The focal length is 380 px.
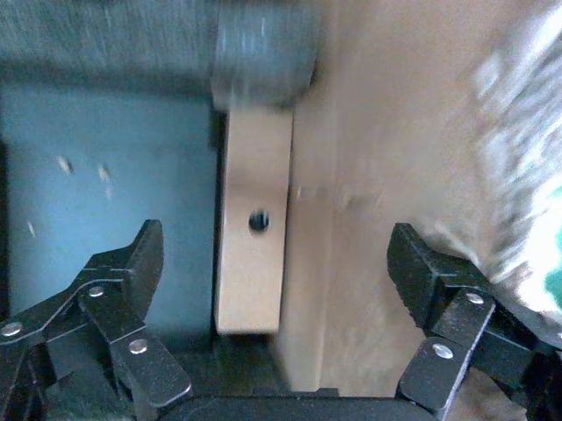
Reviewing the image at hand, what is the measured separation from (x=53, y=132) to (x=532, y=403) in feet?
1.094

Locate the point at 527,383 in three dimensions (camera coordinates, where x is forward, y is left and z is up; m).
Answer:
(0.101, -0.063, -0.045)

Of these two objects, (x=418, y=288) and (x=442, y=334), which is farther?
(x=418, y=288)

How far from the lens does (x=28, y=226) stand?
0.302 metres

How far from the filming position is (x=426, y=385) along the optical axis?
0.251 feet

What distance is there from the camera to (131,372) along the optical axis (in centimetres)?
7.5

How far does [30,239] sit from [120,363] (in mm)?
284

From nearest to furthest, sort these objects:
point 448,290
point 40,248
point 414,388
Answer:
1. point 414,388
2. point 448,290
3. point 40,248

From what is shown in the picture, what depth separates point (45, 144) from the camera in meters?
0.295

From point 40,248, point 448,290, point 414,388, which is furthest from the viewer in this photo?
point 40,248

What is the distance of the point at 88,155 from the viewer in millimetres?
303

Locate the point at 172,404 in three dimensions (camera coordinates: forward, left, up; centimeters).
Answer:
(7.0, 2.0, -3.6)

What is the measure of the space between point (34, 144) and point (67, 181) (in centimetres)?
3.8

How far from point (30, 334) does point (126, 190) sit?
0.242m

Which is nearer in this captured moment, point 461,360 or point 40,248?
point 461,360

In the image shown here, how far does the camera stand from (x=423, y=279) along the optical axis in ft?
0.407

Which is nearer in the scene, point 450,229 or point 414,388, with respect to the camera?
point 414,388

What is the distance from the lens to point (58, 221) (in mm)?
306

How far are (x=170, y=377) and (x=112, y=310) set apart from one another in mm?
30

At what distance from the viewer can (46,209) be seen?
0.303m

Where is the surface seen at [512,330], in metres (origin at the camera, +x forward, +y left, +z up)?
(0.104, -0.060, -0.031)

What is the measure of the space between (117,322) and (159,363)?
19 millimetres

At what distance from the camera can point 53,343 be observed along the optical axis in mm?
89
